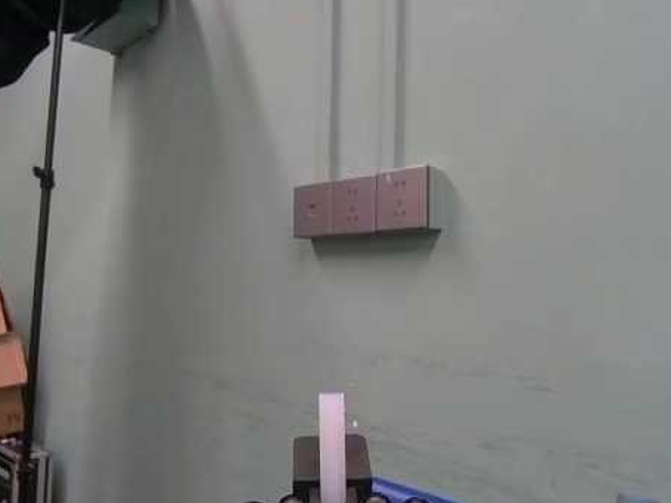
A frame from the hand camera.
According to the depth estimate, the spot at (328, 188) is 914 millimeters from the camera.
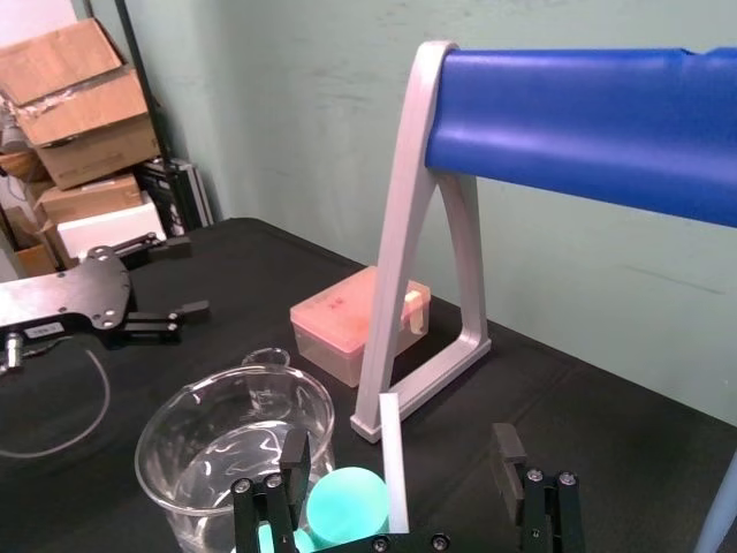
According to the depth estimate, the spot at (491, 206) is 760 millimeters from the camera.
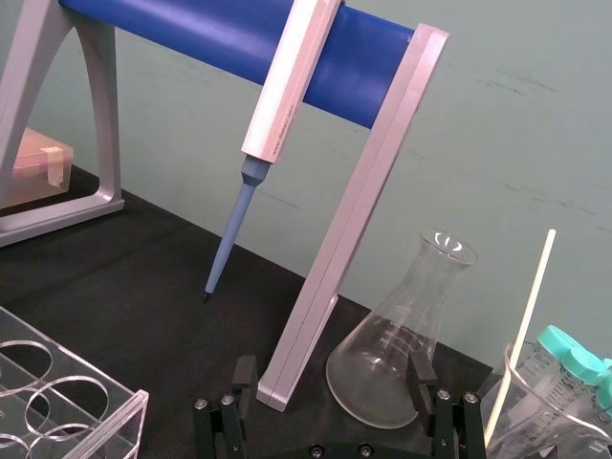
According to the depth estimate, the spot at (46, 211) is 370 millimeters from the camera.
